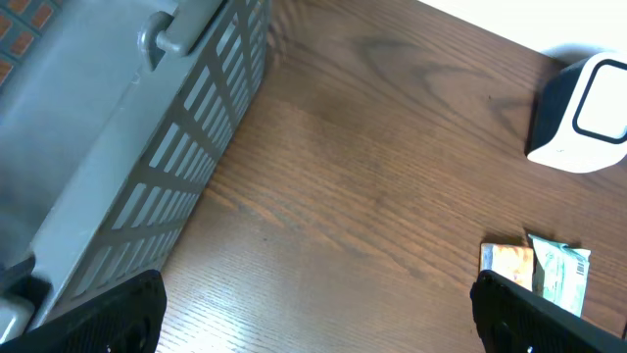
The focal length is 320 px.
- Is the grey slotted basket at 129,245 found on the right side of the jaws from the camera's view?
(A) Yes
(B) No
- (B) No
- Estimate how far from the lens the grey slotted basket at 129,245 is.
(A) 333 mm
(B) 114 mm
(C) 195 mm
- (C) 195 mm
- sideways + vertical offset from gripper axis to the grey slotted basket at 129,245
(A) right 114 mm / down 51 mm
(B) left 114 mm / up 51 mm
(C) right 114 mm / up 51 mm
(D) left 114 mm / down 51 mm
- (D) left 114 mm / down 51 mm
